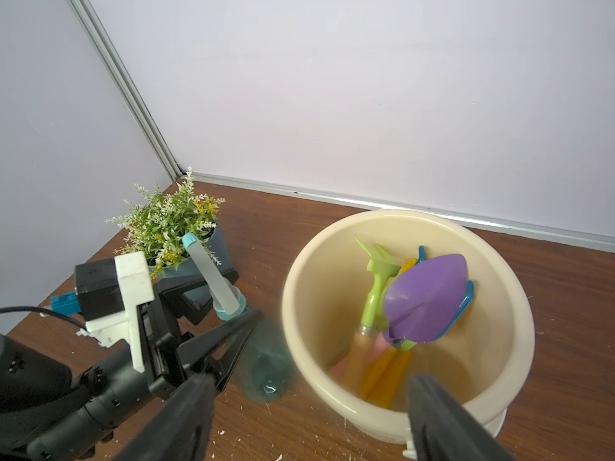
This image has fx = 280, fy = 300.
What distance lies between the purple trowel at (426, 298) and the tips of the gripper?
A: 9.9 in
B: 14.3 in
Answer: A: 9.9 in
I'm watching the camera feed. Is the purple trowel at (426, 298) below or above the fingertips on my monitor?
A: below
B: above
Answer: B: above
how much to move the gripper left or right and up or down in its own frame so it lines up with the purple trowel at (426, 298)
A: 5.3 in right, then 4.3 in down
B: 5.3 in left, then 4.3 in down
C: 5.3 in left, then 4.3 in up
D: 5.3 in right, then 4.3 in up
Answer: A: 5.3 in right, then 4.3 in down
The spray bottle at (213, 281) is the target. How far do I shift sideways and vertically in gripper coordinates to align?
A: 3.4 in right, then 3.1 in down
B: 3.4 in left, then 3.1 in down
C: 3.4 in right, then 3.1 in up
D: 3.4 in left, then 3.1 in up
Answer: B: 3.4 in left, then 3.1 in down
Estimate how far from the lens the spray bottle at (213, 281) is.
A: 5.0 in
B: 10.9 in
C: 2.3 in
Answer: B: 10.9 in
